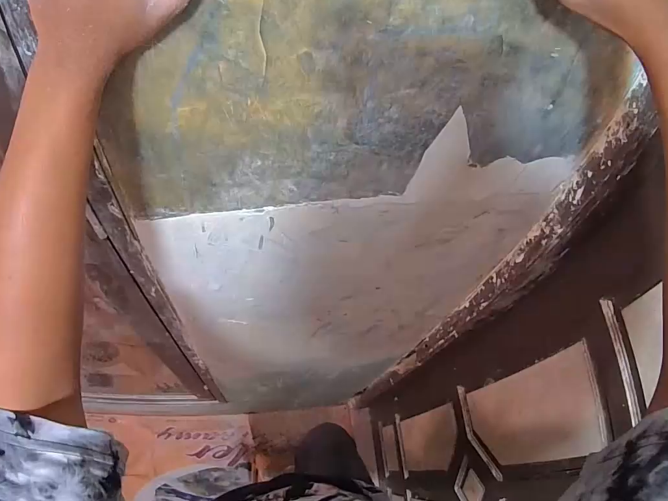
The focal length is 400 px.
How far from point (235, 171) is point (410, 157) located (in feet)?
0.586

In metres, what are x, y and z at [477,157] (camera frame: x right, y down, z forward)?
(0.165, -0.101, 0.423)

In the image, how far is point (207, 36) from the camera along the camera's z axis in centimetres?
24.2

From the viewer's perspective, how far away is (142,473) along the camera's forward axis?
1.630m

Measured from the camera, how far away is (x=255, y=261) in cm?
53.2

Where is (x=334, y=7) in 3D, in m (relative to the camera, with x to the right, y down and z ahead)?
(0.005, -0.169, 0.243)

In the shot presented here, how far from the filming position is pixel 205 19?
0.230 metres

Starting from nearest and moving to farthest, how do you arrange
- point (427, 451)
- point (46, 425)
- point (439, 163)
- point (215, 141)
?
point (46, 425) → point (215, 141) → point (439, 163) → point (427, 451)

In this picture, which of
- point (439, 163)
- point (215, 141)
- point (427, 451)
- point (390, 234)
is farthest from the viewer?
point (427, 451)

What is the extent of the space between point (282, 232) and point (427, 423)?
106.3cm

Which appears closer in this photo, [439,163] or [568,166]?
[439,163]

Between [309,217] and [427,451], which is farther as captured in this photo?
[427,451]

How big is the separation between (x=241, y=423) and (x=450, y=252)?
165.8 centimetres

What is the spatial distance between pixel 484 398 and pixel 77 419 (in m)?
0.944

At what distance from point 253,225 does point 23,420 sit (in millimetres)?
333

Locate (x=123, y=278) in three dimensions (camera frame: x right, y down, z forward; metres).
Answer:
(-0.312, 0.048, 0.539)

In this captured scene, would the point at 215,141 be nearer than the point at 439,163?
Yes

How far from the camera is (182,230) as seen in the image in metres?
0.449

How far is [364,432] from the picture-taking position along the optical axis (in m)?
1.909

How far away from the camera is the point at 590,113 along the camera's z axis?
38.5cm

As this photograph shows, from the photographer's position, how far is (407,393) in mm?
1504

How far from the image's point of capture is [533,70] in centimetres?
32.0

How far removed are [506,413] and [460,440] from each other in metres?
0.266
